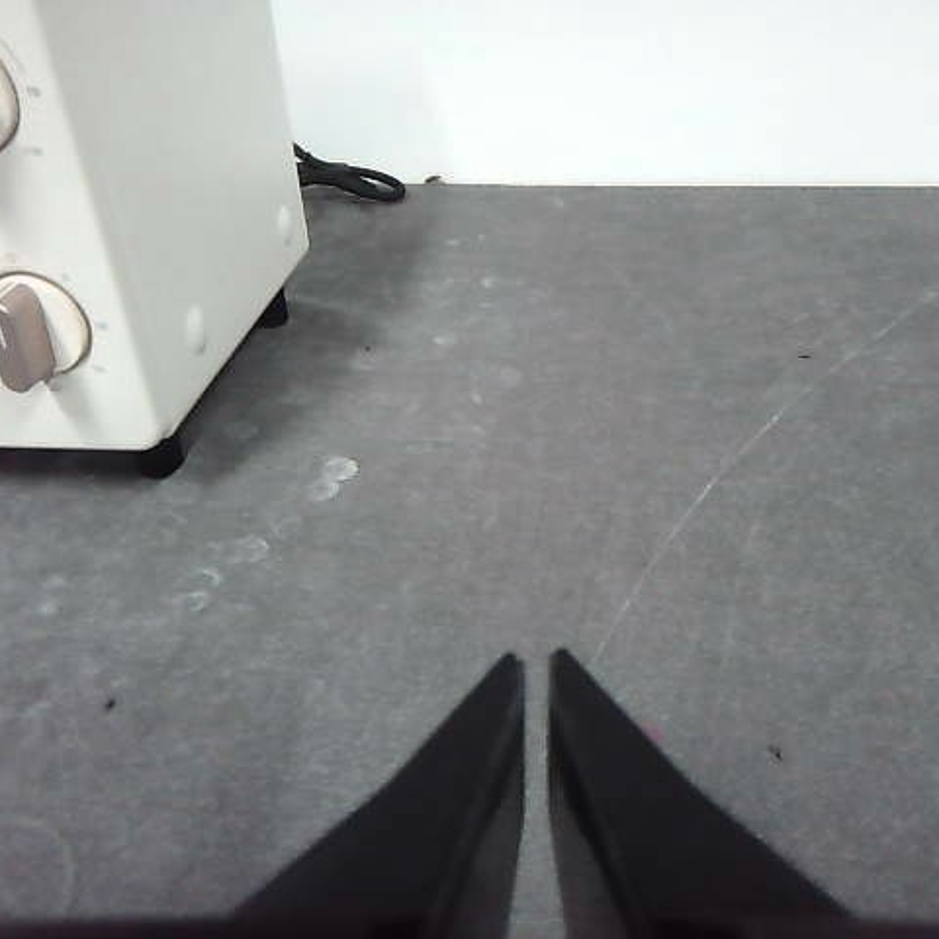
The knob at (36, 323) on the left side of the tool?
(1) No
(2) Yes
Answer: (2) Yes
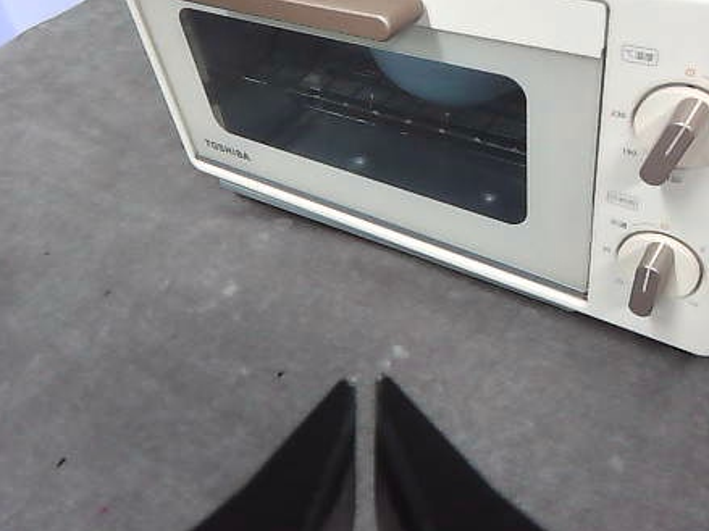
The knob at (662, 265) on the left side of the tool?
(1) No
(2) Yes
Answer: (1) No
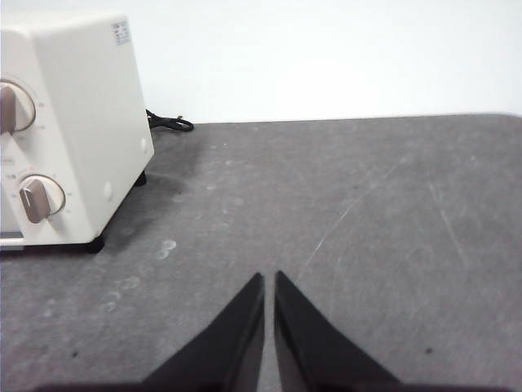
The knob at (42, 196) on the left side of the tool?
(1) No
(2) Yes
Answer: (2) Yes
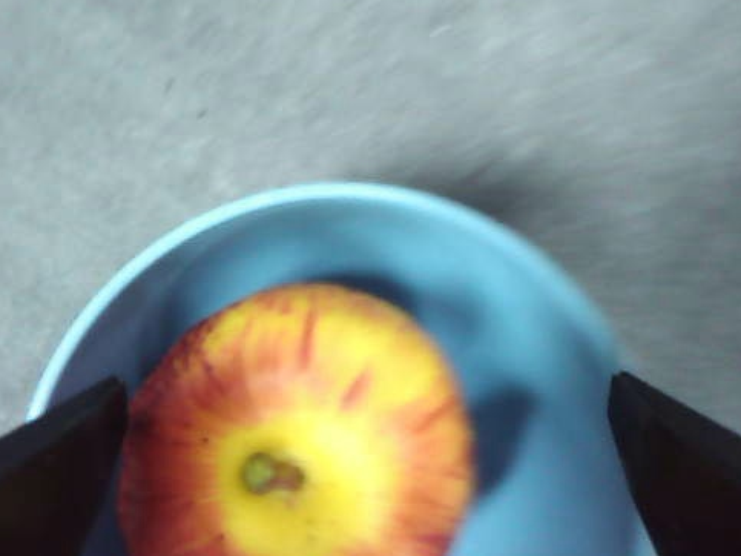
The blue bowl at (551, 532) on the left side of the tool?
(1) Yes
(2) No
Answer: (2) No
